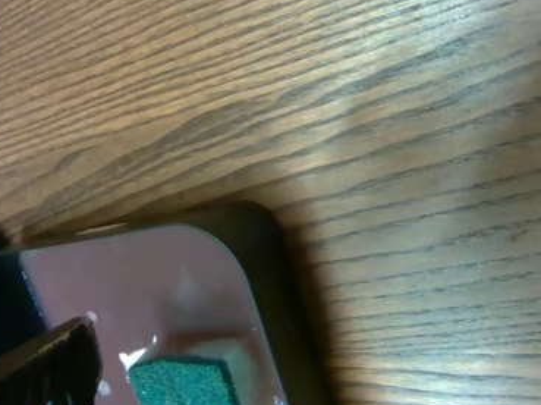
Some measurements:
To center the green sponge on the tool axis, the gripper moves 6 centimetres left and 10 centimetres down.
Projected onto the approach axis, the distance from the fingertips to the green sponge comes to 8 centimetres.
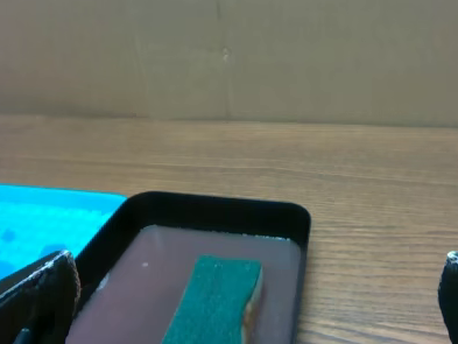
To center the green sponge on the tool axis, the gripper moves 3 centimetres left and 15 centimetres down.
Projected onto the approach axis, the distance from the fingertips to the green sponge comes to 11 centimetres.
